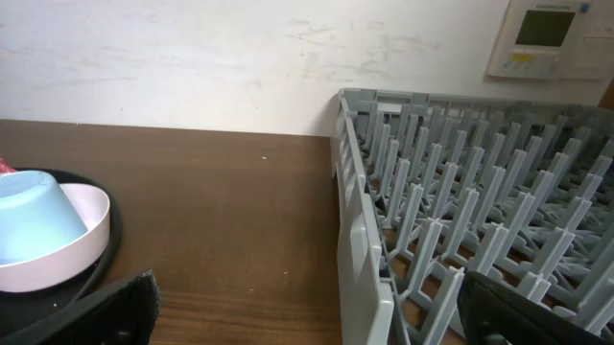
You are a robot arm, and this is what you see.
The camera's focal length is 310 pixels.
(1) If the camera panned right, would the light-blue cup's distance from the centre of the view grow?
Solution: yes
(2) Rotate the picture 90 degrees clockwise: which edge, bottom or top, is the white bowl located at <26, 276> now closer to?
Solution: top
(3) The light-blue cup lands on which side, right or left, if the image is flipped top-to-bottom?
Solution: left
